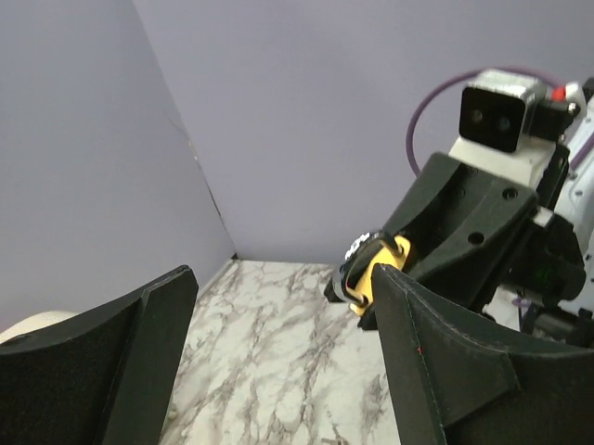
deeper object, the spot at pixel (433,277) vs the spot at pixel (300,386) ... spot at pixel (300,386)
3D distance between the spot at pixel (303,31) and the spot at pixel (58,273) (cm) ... 65
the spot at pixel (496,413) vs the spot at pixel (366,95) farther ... spot at pixel (366,95)
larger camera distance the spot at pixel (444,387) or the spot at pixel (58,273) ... spot at pixel (58,273)
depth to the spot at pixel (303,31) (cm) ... 70
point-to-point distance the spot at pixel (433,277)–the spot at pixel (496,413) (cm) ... 14
